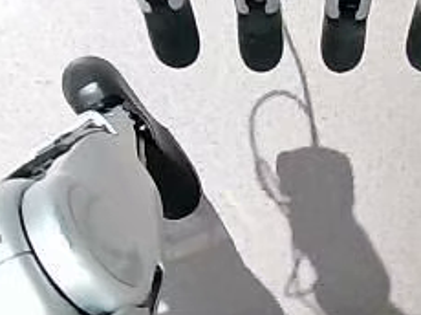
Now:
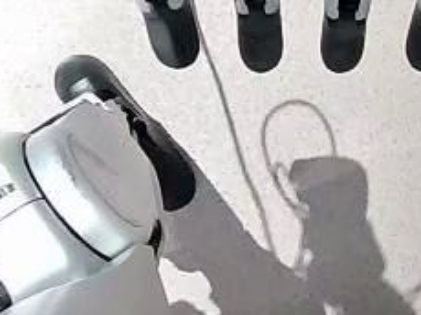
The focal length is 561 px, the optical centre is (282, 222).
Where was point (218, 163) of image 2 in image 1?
[224, 175]
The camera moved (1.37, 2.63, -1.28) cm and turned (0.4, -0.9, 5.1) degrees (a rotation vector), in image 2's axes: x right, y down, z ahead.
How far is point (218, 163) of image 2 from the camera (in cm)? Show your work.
In image 1: (224, 175)
Lens distortion: small
Corrected for the turn = (224, 175) rotated by (-0.4, 0.9, -5.1) degrees = (229, 184)
Shift in y = 184 - 163 = 21 px
Pixels from centre = 184 - 222 = -38 px
Depth = (focal length * move down - pixels from centre * move ahead) / shift = (561 * 2.63 - (-38) * (-1.28)) / 21 = (1475.43 - 48.64) / 21 = 1426.79 / 21 = 67.9 cm
